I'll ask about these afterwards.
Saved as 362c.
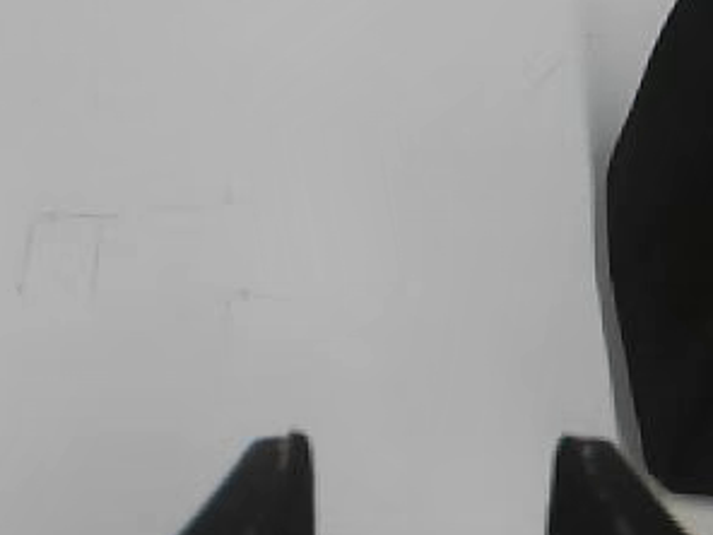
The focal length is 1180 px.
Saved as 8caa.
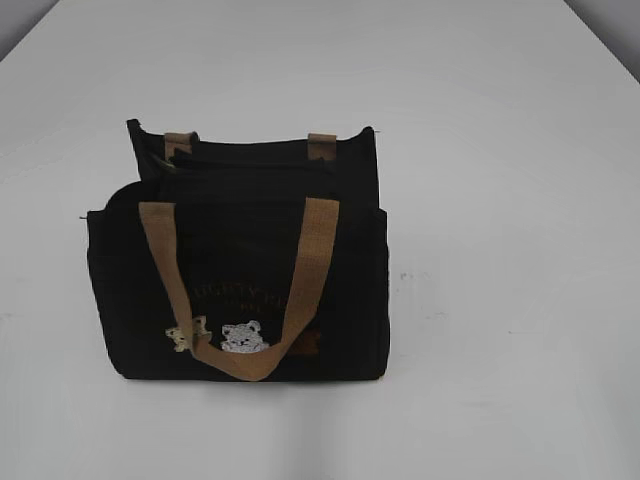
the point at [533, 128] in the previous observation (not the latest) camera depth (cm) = 38
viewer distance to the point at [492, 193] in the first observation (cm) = 36
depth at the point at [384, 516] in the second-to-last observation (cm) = 29
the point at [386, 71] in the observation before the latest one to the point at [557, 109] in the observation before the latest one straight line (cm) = 6
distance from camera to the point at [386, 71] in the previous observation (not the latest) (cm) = 39
